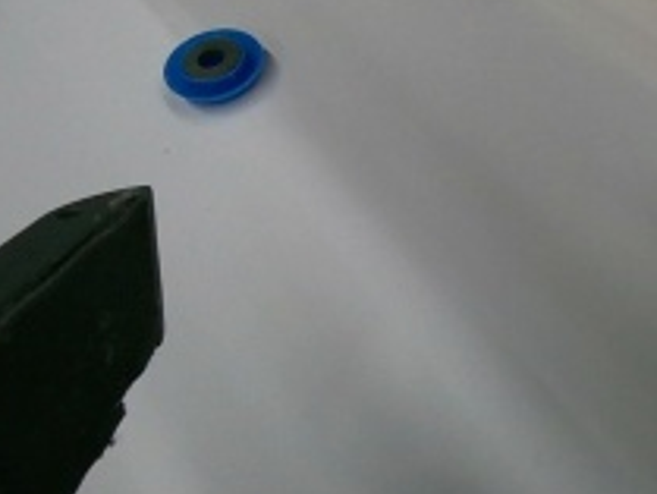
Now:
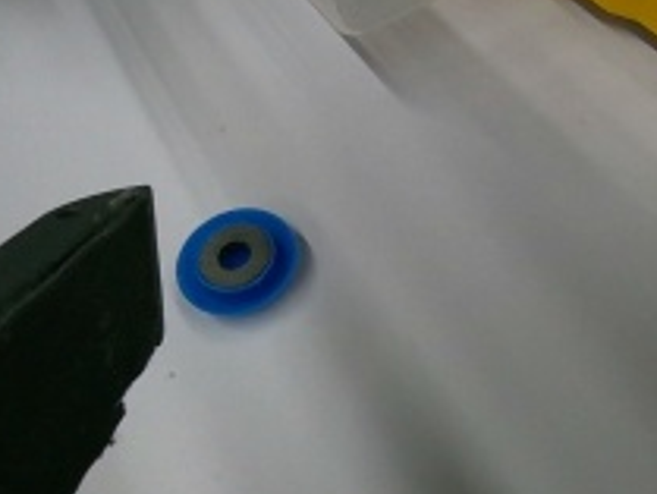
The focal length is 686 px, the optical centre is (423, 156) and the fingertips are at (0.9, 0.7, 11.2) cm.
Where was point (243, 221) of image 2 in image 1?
[217, 36]
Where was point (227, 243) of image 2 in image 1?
[205, 51]
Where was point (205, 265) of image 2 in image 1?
[187, 65]
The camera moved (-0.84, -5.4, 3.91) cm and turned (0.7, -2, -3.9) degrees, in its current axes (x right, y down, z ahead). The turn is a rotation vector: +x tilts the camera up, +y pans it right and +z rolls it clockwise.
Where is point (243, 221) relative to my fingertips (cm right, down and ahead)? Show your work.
In image 1: (217, 36)
Lens distortion: small
Without the rotation = (217, 36) rotated by (-0.7, 2, 3.9) degrees = (251, 33)
Shift in y = 33 - 221 = -188 px
Pixels from centre = 33 - 156 = -123 px
Depth = (focal length · move down - pixels from centre · move ahead) / shift = (686 · (-5.4) - (-123) · 3.91) / (-188) = (-3704.4 - (-480.93)) / (-188) = -3223.47 / (-188) = 17.1 cm
Right of the camera = (x - centre x) · depth / focal length = (243 - 423) · 17.1 / 686 = -4.5 cm
Down from the camera = (y - centre y) · depth / focal length = (221 - 156) · 17.1 / 686 = 1.6 cm
Offset = (right, down, depth) - fingertips = (-4.5, 1.6, 17.1) - (0.9, 0.7, 11.2) = (-5.4, 0.9, 5.9) cm
Is that point where the fingertips would close? no
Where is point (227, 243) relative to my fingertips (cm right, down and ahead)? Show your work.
In image 1: (205, 51)
Lens distortion: small
Without the rotation = (205, 51) rotated by (-0.7, 2, 3.9) degrees = (239, 47)
Shift in y = 47 - 243 = -196 px
Pixels from centre = 47 - 156 = -109 px
Depth = (focal length · move down - pixels from centre · move ahead) / shift = (686 · (-5.4) - (-109) · 3.91) / (-196) = (-3704.4 - (-426.19)) / (-196) = -3278.21 / (-196) = 16.7 cm
Right of the camera = (x - centre x) · depth / focal length = (227 - 423) · 16.7 / 686 = -4.8 cm
Down from the camera = (y - centre y) · depth / focal length = (243 - 156) · 16.7 / 686 = 2.1 cm
Offset = (right, down, depth) - fingertips = (-4.8, 2.1, 16.7) - (0.9, 0.7, 11.2) = (-5.7, 1.4, 5.5) cm
Is that point where the fingertips would close? no
